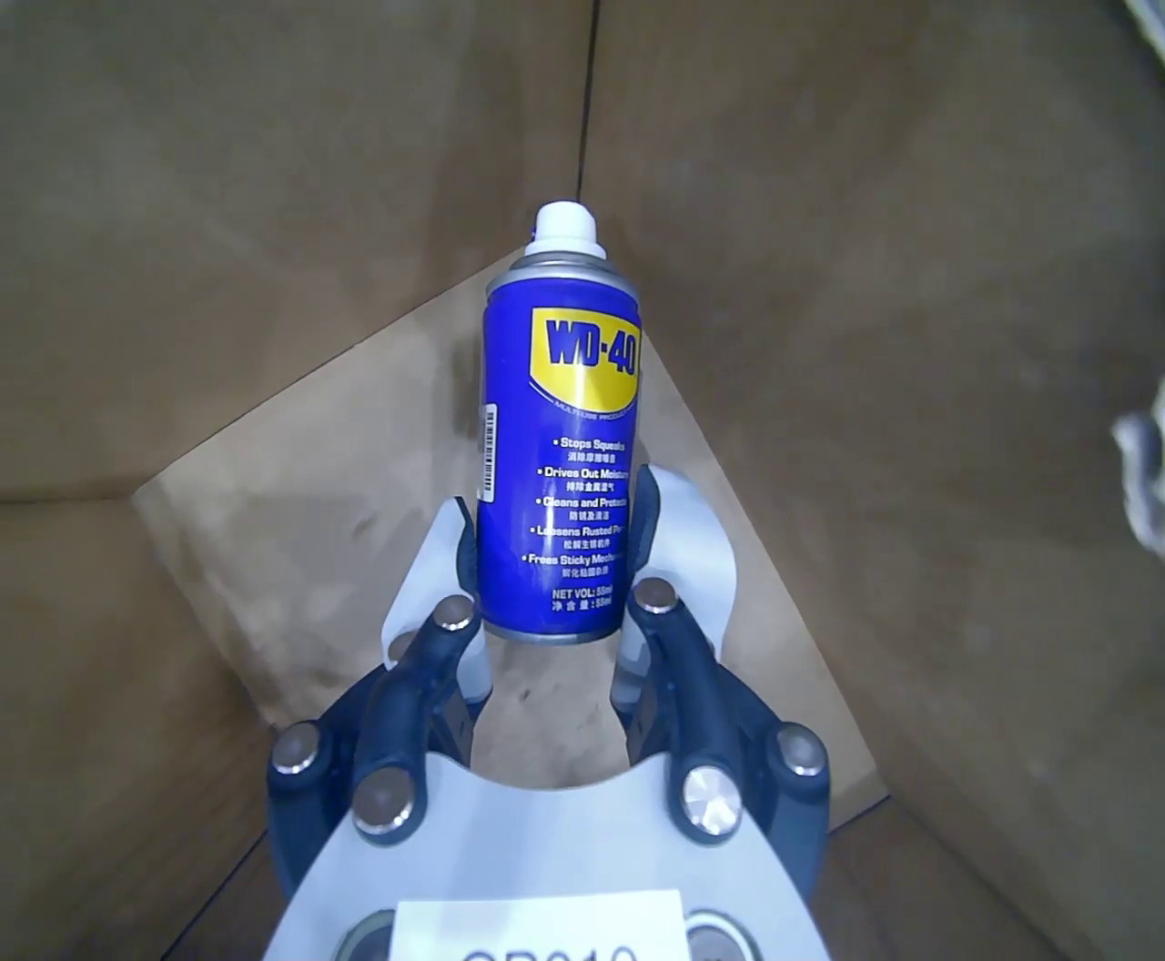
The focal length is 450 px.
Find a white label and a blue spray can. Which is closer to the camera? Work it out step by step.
White label: at (637, 925), depth ≈ 4.9 cm
Blue spray can: at (560, 359), depth ≈ 10.0 cm
Depths: 4.9 < 10.0
Closer to the camera: white label
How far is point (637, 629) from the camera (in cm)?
8.6
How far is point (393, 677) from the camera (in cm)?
7.6
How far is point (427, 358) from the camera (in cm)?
17.9
